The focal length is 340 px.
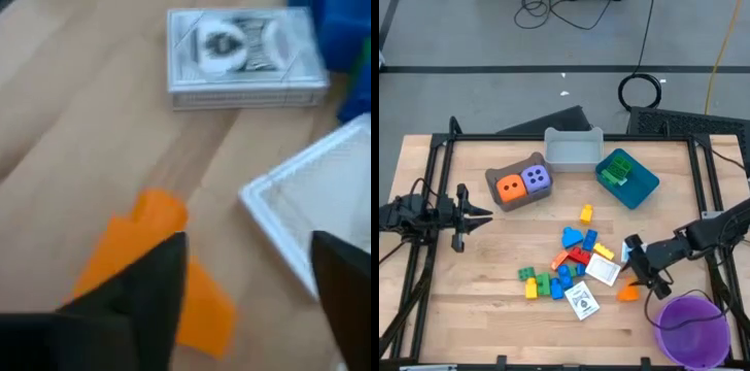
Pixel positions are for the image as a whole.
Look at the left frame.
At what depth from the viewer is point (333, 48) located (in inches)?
8.03

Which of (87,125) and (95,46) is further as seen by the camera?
(95,46)

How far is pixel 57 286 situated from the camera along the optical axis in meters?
0.171

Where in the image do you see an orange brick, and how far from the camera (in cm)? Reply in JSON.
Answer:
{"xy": [123, 247], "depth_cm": 14.3}

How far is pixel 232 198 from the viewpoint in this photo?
0.187 metres

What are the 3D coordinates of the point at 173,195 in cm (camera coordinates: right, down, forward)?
(-0.6, 0.6, 18.9)

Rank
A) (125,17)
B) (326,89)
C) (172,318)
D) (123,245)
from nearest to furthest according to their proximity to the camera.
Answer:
1. (172,318)
2. (123,245)
3. (326,89)
4. (125,17)

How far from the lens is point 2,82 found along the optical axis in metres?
0.229

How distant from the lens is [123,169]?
19.8 centimetres

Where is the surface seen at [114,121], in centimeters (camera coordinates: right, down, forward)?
(-4.3, -4.0, 21.3)

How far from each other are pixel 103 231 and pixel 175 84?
0.094 m

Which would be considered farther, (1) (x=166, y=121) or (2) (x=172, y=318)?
(1) (x=166, y=121)

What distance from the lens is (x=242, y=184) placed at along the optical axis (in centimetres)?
19.0

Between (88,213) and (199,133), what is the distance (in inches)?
3.15

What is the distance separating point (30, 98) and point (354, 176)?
7.91 inches

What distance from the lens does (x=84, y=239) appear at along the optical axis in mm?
180

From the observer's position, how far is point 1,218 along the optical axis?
18.8cm

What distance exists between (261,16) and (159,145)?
112 mm
